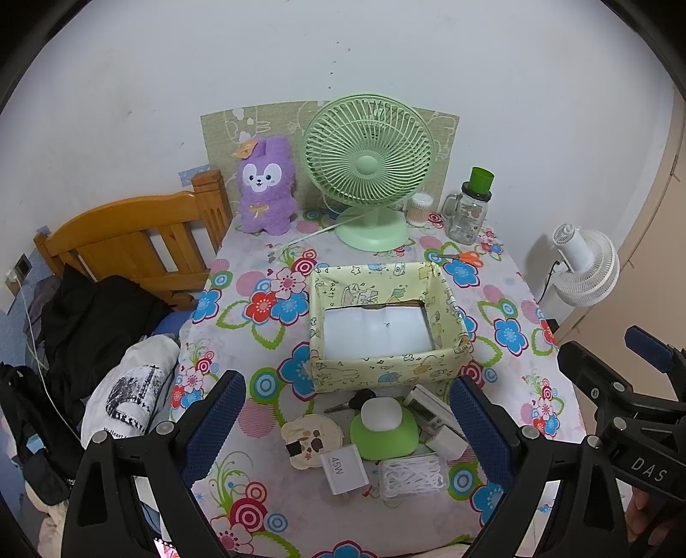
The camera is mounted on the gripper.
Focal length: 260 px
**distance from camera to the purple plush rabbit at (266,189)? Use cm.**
51.8 centimetres.

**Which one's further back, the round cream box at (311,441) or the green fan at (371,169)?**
The green fan.

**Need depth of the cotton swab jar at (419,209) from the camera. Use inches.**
23.6 inches.

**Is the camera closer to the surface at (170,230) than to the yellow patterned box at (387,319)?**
No.

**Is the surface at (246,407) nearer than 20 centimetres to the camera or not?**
No.

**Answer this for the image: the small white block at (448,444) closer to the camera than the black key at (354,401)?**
Yes.

